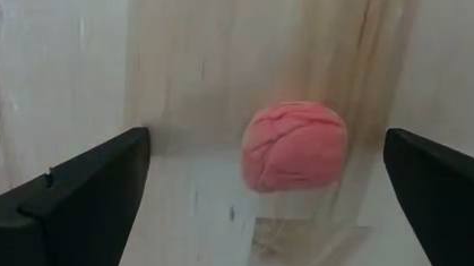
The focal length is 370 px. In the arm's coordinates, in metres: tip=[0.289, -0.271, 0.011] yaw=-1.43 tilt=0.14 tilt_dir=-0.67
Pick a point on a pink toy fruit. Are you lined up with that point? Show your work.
Pink toy fruit: pixel (294, 147)
Spot straight below the gripper: (264, 132)
Gap right in the picture ≈ 0.010 m
Gap up in the picture ≈ -0.006 m
Picture right, in the arm's axes = (cos(yaw), sin(yaw)) = (cos(-1.43), sin(-1.43)) = (0.140, -0.990)
Picture up, in the arm's axes = (-sin(yaw), cos(yaw)) = (0.990, 0.140)
Move = gap right × picture right + gap up × picture up = 0.010 × (0.140, -0.990) + (-0.006) × (0.990, 0.140) = (-0.005, -0.011) m
Goal = tip + move = (0.289, -0.271) + (-0.005, -0.011) = (0.284, -0.282) m
Length of the move = √((-0.005)² + (-0.011)²) = 0.012 m
Lined up (within 0.02 m)? 0.012 < 0.02, so yes
